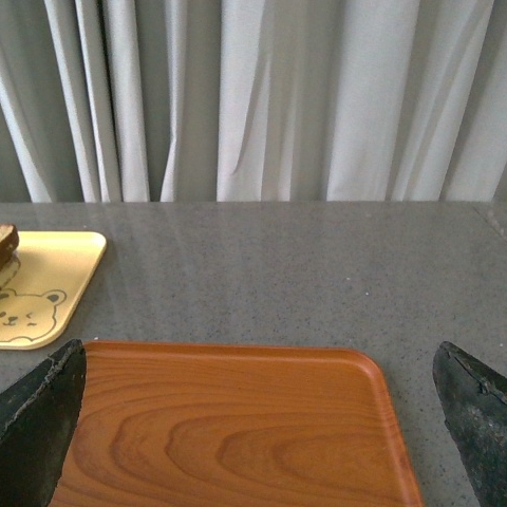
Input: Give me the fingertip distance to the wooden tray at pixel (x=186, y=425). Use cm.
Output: 27.8 centimetres
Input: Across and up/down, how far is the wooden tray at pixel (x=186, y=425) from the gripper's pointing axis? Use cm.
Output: 4.1 centimetres to the left / 22.6 centimetres down
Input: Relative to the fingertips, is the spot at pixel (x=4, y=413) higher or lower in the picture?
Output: lower
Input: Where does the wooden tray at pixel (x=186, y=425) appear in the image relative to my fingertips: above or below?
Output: below
